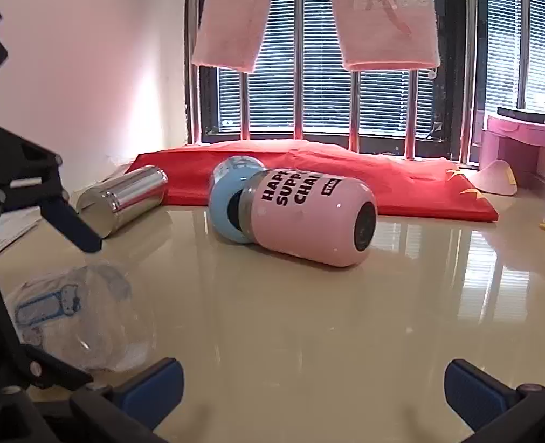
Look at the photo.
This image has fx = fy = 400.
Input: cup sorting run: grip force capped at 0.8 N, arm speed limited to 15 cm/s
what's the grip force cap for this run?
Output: The grip force is capped at 0.8 N.
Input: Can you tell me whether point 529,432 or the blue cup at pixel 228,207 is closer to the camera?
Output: Point 529,432
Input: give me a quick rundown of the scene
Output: Several cups are lying on a glossy beige tabletop, with a red cloth spread along the back. Pink fabric hangs from above in front of windows with blinds. Dark gripper parts show at the left and bottom edges.
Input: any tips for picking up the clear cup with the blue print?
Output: Grip it gently by the sides since it looks thin and may flex, and watch that it doesn't roll because it's on its side.
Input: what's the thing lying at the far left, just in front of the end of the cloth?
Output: It's a shiny metal cup lying on its side.
